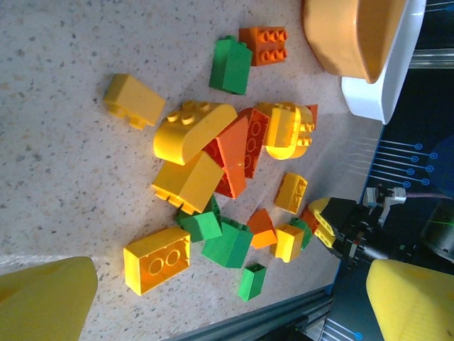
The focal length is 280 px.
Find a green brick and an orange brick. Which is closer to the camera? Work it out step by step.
Green brick: at (232, 58), depth ≈ 22.2 cm
Orange brick: at (260, 224), depth ≈ 32.1 cm
Comparison: 22.2 < 32.1
Answer: green brick
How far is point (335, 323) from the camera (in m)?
0.76
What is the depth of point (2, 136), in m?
0.13
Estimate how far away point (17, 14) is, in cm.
12.8
